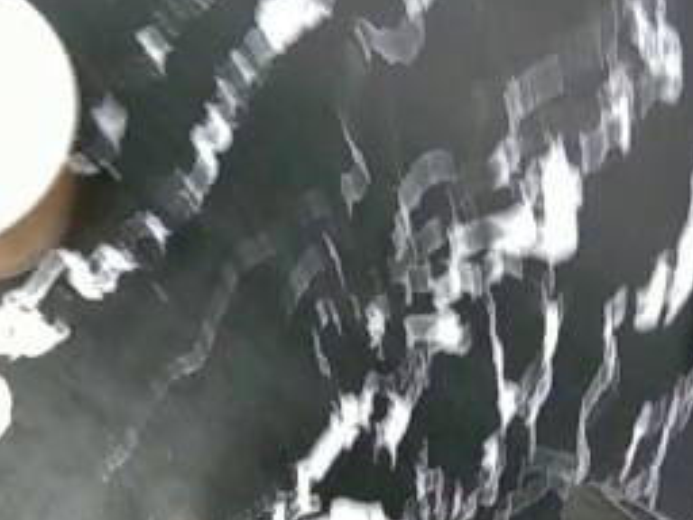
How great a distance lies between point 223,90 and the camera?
0.415 meters

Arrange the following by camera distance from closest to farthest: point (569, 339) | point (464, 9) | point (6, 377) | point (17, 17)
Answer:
point (17, 17) < point (6, 377) < point (569, 339) < point (464, 9)

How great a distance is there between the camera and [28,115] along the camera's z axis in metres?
0.307

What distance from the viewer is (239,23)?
0.423 meters

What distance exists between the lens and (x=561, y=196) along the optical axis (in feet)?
1.376

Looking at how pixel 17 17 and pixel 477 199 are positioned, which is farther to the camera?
pixel 477 199

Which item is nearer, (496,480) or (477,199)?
(496,480)

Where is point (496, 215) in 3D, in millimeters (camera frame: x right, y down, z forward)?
(57, -16, 414)

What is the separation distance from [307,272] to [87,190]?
8.8cm

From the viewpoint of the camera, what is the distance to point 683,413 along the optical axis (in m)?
0.403

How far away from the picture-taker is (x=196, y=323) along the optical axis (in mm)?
391

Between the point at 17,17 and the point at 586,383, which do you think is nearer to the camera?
the point at 17,17

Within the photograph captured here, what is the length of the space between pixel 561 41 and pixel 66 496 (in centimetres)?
26.0

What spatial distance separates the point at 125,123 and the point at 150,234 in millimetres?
45

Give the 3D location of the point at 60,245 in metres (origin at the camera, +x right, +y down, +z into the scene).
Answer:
(-0.107, -0.005, 0.393)

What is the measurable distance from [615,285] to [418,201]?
8.2 centimetres

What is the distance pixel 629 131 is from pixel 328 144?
118 mm

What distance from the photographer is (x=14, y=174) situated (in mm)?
302

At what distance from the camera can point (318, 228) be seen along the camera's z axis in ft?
1.330

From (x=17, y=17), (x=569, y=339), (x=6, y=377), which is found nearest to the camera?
(x=17, y=17)

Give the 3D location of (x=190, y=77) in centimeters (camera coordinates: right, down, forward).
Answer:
(-6.1, -7.0, 41.5)

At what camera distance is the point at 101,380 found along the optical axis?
0.381m

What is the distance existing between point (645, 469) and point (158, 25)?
0.251 meters
